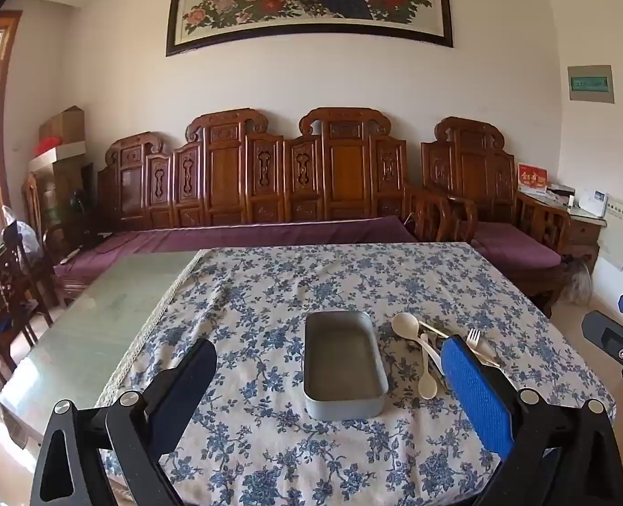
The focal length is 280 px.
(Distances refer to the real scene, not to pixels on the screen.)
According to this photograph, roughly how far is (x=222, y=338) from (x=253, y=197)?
3.768 feet

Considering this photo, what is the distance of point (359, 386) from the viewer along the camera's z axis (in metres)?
0.417

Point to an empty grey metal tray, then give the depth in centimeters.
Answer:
(345, 363), 46.9 centimeters

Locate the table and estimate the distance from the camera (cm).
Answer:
[103, 315], 59.5 cm

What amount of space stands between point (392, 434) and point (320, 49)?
1772 mm

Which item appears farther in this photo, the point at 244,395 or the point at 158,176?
the point at 158,176

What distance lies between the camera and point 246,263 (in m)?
0.848

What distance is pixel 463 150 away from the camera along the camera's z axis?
1.451 m

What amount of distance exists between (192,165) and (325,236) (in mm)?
955

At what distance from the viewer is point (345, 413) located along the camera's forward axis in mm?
350

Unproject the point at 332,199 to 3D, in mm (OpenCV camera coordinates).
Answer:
(120, -304, 1551)

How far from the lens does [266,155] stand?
1520 mm

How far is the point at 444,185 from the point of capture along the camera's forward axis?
4.963 ft

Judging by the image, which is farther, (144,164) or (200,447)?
(144,164)

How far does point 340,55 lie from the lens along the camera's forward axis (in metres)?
1.332

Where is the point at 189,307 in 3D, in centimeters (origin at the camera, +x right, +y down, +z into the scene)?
(-30.4, 13.2, 63.7)

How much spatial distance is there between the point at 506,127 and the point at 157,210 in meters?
2.392

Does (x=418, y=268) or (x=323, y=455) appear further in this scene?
(x=418, y=268)

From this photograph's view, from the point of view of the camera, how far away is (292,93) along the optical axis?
56.45 inches
